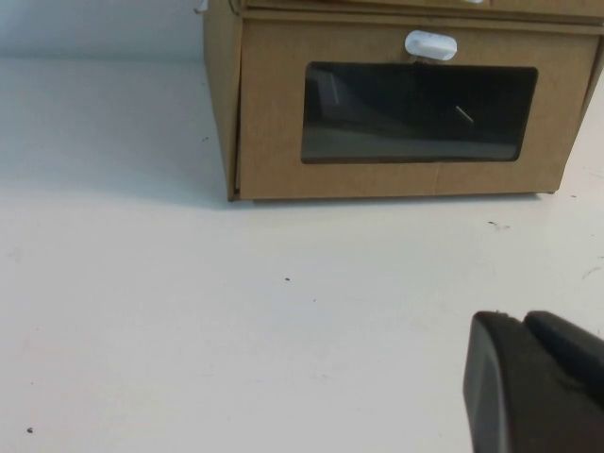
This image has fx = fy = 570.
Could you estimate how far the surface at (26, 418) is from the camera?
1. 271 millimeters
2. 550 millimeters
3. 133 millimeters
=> 1
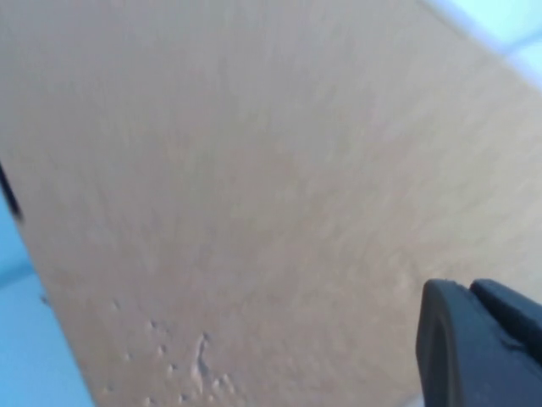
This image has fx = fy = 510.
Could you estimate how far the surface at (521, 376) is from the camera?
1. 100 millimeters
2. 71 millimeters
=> 2
